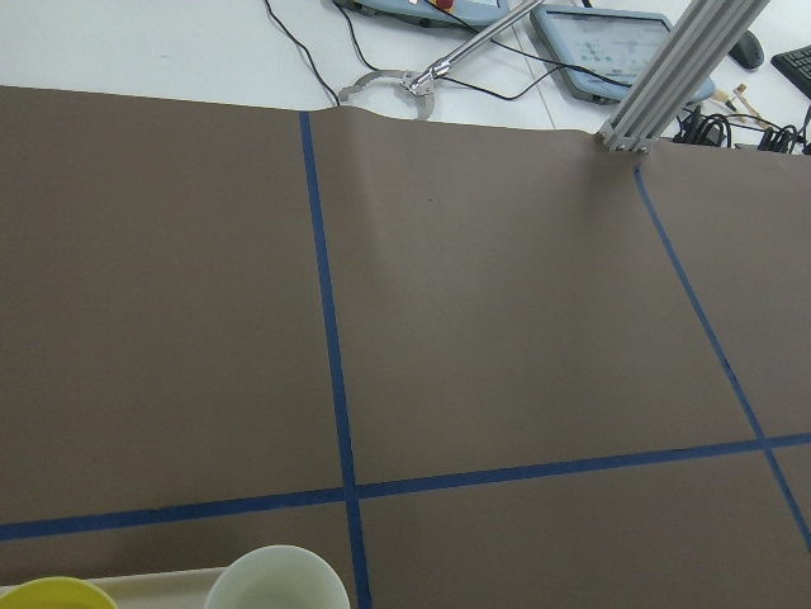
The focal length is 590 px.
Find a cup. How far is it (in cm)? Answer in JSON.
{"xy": [274, 576], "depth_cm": 37.1}
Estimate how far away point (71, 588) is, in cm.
30.3
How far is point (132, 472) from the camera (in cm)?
40.0
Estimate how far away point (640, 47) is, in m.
1.03
